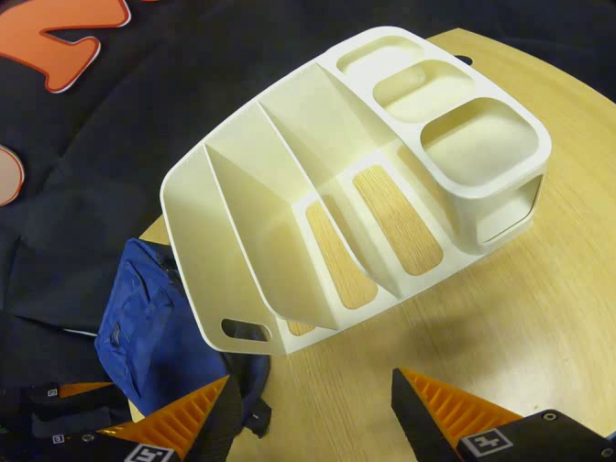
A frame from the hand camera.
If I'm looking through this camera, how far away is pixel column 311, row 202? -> Around 408 mm.
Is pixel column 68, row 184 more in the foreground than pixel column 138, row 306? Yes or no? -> No.
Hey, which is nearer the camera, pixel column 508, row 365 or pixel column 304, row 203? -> Pixel column 508, row 365.
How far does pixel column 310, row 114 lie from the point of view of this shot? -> Around 296 mm.
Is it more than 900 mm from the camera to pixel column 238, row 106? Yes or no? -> No.
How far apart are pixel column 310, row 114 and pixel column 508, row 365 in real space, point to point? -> Around 364 mm.
